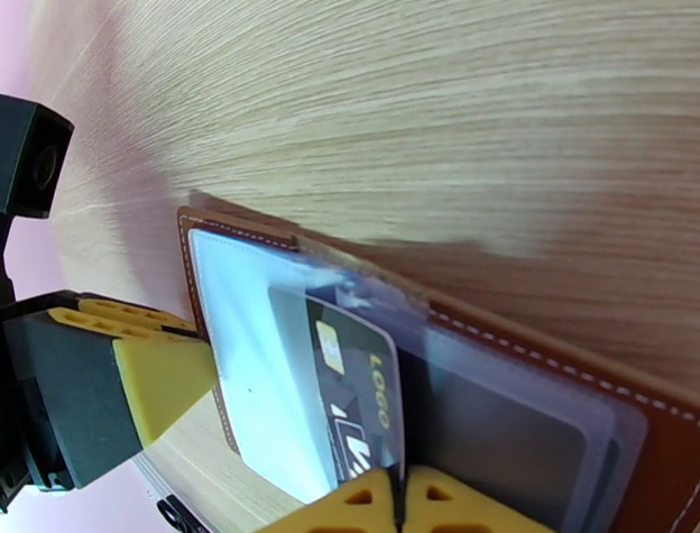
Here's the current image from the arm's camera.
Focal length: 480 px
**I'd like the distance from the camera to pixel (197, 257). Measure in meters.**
The camera sees pixel (197, 257) at a depth of 0.143 m.

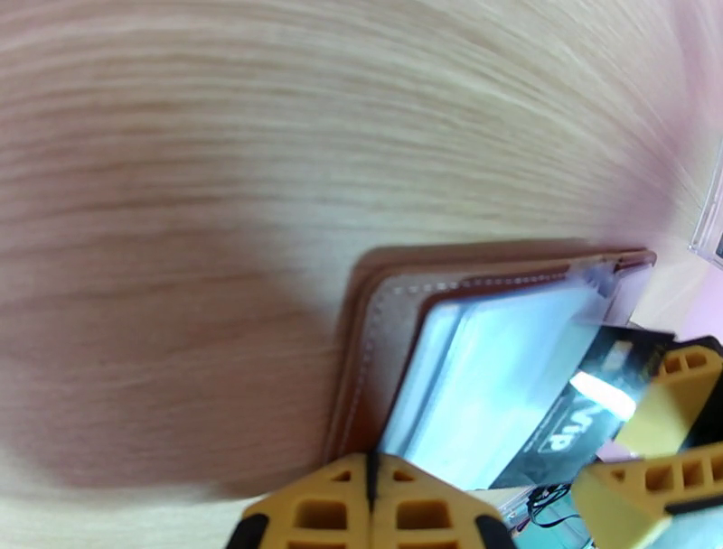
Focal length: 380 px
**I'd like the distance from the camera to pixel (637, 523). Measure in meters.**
The camera sees pixel (637, 523) at a depth of 0.064 m.

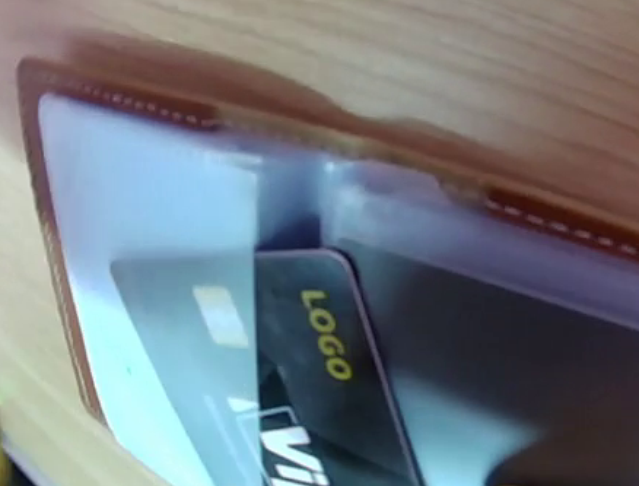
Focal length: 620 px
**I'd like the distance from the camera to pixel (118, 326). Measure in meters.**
The camera sees pixel (118, 326) at a depth of 0.133 m.

